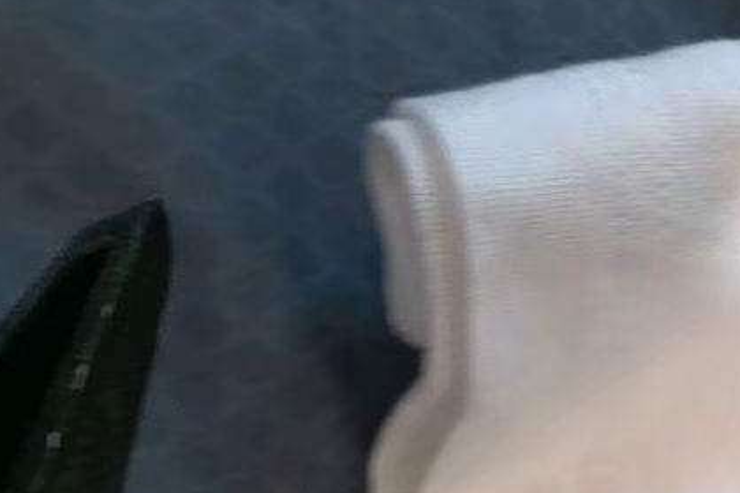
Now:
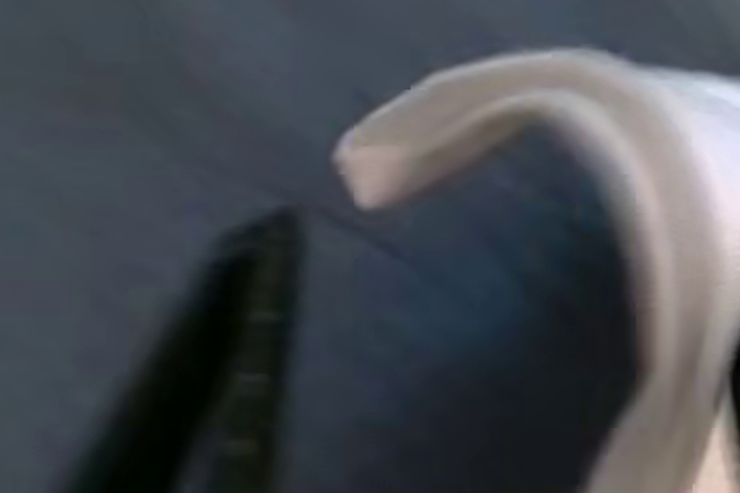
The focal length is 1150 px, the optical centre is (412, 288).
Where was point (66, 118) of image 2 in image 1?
out of view
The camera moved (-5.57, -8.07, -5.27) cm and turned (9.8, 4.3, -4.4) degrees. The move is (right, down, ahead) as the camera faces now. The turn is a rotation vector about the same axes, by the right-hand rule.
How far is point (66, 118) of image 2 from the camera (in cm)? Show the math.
In image 1: out of view, so can't triangulate
Depth by eye ≈ 17.2 cm
